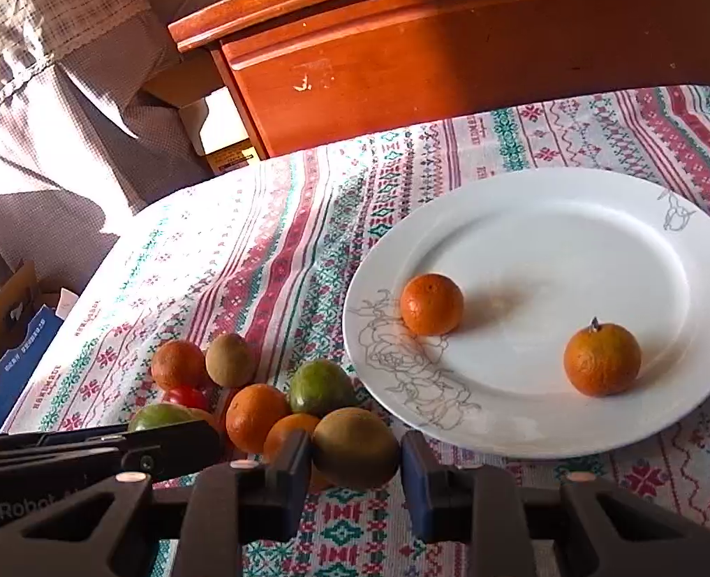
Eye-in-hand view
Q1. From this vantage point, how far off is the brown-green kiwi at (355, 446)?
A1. That's 13.6 cm.

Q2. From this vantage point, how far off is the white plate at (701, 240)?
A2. That's 22.4 cm.

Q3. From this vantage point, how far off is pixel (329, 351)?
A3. That's 27.1 cm.

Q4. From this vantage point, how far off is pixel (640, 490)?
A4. That's 16.0 cm.

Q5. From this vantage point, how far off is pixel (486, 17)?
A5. That's 35.8 cm.

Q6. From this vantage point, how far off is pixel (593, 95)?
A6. That's 36.9 cm.

